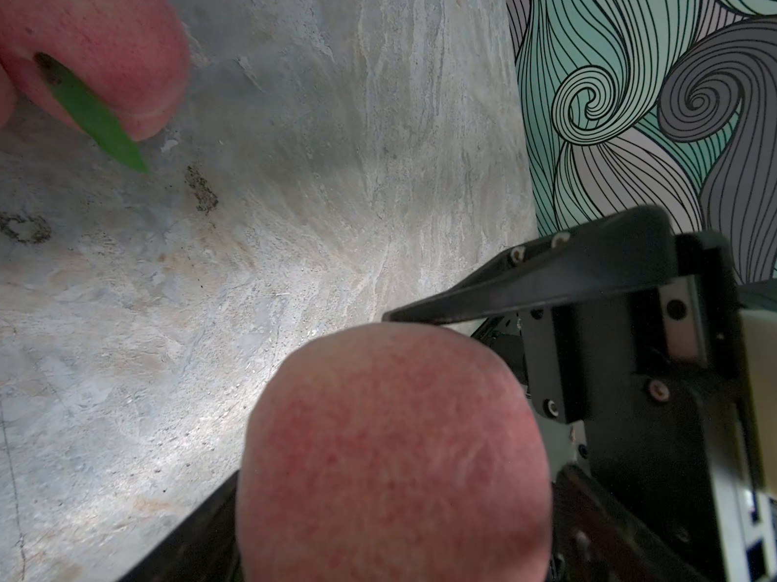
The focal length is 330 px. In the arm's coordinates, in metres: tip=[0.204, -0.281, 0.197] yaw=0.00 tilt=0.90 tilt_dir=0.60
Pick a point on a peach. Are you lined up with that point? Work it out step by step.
Peach: at (373, 493)
Going straight down, the gripper lands at: (206, 370)
Gap right in the image ≈ -0.026 m (measured in the arm's xy plane; from this camera angle, the point appears right of the landing spot)
Gap up in the image ≈ 0.015 m (measured in the arm's xy plane; from this camera angle, the point appears below the landing spot)
Image right, in the arm's axes = (cos(yaw), sin(yaw)) = (cos(0.00), sin(0.00)) = (1.000, 0.000)
Image up, in the arm's axes = (-sin(yaw), cos(yaw)) = (0.000, 1.000)
Move = gap right × image right + gap up × image up = -0.026 × (1.000, 0.000) + 0.015 × (0.000, 1.000) = (-0.026, 0.015) m
New position = tip + move = (0.204, -0.281) + (-0.026, 0.015) = (0.178, -0.266) m
Distance to move = √((-0.026)² + 0.015²) = 0.030 m
Lined up (within 0.02 m)? 0.030 ≥ 0.02, so no
